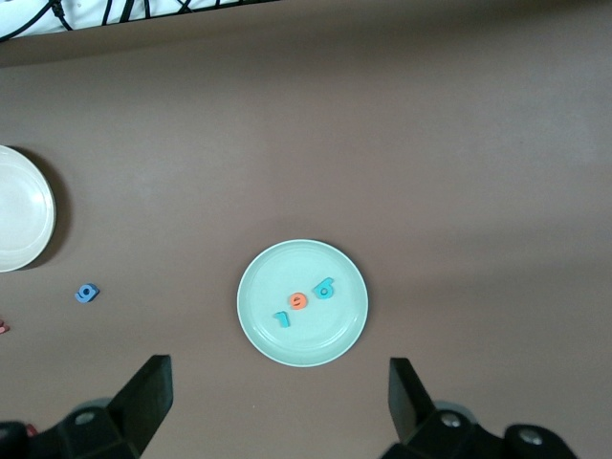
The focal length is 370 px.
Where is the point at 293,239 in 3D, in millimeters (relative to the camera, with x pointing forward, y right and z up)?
(574, -24, -13)

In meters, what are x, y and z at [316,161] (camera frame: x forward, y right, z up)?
(0.560, 0.012, 0.106)

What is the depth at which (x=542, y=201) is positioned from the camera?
21.62 inches

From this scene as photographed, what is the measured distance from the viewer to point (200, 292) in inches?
23.29

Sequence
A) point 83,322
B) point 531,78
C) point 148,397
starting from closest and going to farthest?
point 148,397
point 531,78
point 83,322

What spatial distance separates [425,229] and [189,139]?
1.262 ft

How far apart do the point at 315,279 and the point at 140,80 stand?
406 millimetres

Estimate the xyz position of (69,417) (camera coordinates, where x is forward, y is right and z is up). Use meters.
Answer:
(0.104, -0.068, -0.053)

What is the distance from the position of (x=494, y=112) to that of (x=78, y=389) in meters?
0.801

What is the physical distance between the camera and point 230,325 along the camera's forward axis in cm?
59.5

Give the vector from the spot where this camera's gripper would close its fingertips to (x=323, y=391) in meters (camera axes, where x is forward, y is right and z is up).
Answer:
(0.435, 0.036, -0.201)

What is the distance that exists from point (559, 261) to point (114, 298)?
703 millimetres

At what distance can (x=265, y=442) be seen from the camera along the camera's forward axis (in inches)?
24.17

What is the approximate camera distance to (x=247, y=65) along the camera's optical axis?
55.1 centimetres

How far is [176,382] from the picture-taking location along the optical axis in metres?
0.610

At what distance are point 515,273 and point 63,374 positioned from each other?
754mm

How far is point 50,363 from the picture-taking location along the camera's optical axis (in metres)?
0.618

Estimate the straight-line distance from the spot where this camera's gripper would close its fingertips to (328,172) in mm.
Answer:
426

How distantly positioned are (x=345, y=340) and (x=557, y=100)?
1.552 ft

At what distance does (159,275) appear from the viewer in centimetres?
59.2

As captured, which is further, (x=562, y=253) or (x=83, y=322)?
(x=83, y=322)

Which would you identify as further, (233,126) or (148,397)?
(233,126)

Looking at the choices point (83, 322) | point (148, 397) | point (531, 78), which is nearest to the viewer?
point (148, 397)

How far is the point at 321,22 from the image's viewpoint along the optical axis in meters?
0.539

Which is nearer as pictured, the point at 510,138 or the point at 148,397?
the point at 148,397

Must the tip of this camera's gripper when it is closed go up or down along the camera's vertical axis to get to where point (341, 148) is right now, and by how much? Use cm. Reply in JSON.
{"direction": "up", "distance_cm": 18.3}

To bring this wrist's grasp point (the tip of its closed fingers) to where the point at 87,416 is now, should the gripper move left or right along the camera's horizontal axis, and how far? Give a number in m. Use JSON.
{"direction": "left", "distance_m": 0.053}
